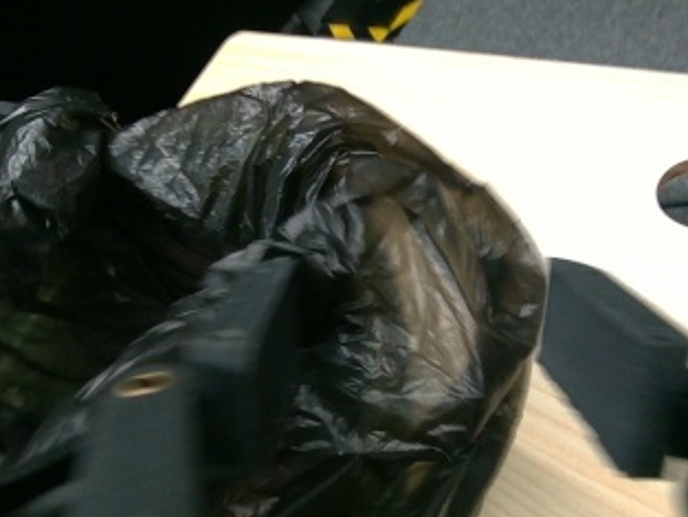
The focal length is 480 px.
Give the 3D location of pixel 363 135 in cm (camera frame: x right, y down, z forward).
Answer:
(0.6, -3.6, 14.0)

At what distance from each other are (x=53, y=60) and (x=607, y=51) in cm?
126.3

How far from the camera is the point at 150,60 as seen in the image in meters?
1.265

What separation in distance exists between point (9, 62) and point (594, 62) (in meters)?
1.290

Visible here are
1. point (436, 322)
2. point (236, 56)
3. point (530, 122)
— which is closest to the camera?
point (436, 322)

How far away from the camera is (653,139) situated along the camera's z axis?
0.297 metres

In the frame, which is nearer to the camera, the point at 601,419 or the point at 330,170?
the point at 601,419

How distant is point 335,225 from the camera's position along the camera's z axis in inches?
4.92

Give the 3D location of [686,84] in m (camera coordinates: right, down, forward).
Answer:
(0.230, -0.116, 0.302)

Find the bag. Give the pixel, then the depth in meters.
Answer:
[352,249], 0.122 meters

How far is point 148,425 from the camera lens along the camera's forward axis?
55mm

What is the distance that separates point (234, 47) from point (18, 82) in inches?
29.24

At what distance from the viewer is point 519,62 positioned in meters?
0.376

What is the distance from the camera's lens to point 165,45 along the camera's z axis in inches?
50.56

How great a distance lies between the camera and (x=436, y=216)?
124 mm

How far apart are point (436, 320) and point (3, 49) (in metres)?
1.257

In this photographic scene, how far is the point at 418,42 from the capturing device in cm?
138.6

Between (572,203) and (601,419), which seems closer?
(601,419)
